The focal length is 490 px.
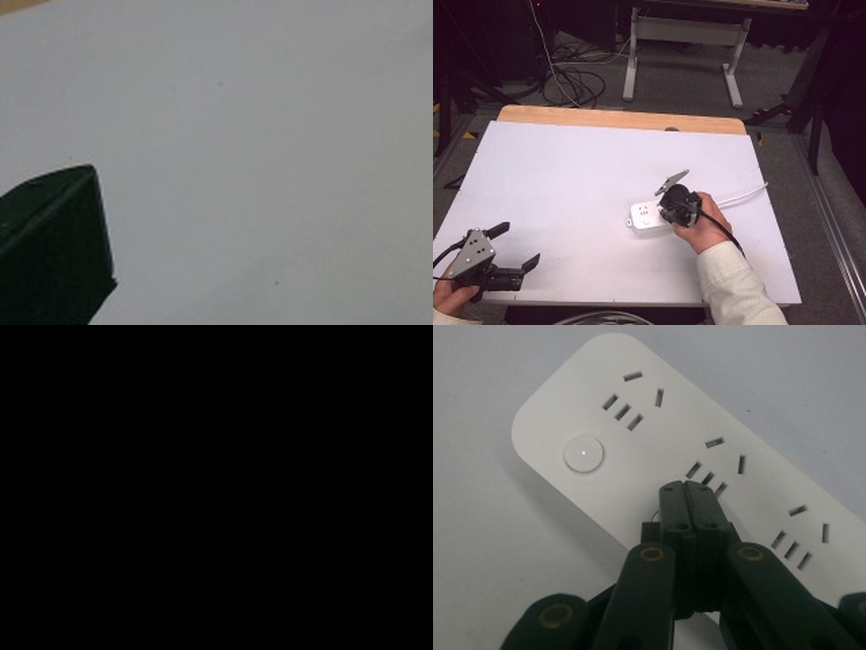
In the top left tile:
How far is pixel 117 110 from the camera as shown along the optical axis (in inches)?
12.08

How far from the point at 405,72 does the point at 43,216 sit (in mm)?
260

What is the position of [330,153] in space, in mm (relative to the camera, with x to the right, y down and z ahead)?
(57, -5, 238)

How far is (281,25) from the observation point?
36.8 cm

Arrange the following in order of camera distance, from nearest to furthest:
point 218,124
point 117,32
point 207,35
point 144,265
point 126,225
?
point 144,265 < point 126,225 < point 218,124 < point 207,35 < point 117,32

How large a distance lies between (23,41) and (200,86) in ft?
0.549

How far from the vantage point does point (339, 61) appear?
1.022 ft

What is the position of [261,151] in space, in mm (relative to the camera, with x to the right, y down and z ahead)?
(24, -6, 251)

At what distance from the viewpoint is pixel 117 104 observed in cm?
31.2

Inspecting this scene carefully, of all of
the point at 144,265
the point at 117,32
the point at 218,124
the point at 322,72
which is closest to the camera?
the point at 144,265

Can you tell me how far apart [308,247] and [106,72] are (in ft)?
0.688

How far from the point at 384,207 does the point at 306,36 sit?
182 mm

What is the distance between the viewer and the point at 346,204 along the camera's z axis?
0.682 ft

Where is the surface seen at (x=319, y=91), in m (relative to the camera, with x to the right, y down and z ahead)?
(0.062, -0.043, 0.287)

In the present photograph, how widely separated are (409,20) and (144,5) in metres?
0.218

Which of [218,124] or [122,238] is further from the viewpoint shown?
[218,124]

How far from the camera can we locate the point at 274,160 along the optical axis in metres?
0.242

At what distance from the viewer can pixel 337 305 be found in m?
0.168

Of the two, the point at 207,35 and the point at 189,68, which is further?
the point at 207,35

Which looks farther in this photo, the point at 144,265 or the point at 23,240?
the point at 144,265

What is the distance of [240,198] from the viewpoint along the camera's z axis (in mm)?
225

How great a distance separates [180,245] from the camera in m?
0.208

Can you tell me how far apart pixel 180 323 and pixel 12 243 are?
0.115m
